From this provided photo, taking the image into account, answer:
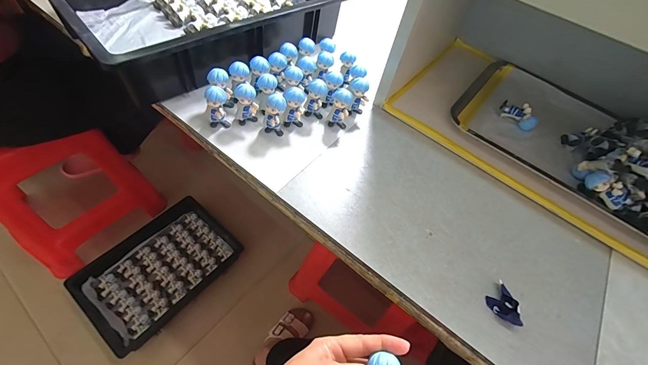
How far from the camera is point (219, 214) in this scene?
126.9cm

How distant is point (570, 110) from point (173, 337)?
1167 mm

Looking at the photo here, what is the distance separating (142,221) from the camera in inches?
42.27

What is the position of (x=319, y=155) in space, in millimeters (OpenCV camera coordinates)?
(-7, -40, 443)

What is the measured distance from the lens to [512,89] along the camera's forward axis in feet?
1.873

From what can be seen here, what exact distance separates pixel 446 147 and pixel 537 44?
0.314 m

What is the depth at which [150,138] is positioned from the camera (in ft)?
4.372

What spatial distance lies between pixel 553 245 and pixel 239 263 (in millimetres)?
961

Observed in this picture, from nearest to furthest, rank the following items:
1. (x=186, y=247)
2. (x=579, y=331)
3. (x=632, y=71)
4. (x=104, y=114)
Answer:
1. (x=579, y=331)
2. (x=632, y=71)
3. (x=104, y=114)
4. (x=186, y=247)

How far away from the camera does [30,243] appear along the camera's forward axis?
86.6 centimetres

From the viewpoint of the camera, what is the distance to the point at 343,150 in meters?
0.457

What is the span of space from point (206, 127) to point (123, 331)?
82.7cm

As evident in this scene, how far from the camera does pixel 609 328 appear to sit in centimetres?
34.6

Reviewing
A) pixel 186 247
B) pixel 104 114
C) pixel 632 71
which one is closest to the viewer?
pixel 632 71

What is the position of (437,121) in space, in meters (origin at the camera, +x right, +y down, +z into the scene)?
(0.188, -0.102, 0.492)

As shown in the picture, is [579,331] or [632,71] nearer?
[579,331]

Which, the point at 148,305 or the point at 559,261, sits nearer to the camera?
the point at 559,261

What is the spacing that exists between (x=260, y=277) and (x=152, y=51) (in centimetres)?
85.6

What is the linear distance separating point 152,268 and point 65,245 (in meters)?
0.250

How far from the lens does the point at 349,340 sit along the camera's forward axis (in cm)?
27.0

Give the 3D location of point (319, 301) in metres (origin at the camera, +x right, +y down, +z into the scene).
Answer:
(-0.015, 0.401, 1.002)

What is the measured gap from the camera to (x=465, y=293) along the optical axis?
34.8 centimetres
